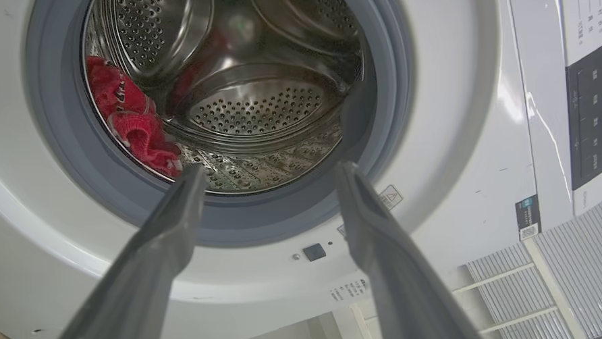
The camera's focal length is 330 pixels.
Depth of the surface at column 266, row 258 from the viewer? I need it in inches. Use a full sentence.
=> Looking through the camera, the surface at column 266, row 258 is about 16.4 in away.
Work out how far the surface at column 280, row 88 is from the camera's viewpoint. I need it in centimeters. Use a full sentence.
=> In camera coordinates, the surface at column 280, row 88 has a depth of 71.1 cm.
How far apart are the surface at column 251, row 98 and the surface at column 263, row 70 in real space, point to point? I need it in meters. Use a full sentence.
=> From the surface at column 251, row 98 to the surface at column 263, row 70 it is 0.068 m.
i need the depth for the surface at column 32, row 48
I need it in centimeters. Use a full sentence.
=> Along the camera's viewing axis, the surface at column 32, row 48 is 25.2 cm out.
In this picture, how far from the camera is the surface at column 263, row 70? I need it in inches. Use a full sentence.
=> From where the picture was taken, the surface at column 263, row 70 is about 26.9 in away.
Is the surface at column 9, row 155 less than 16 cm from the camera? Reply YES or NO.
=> NO
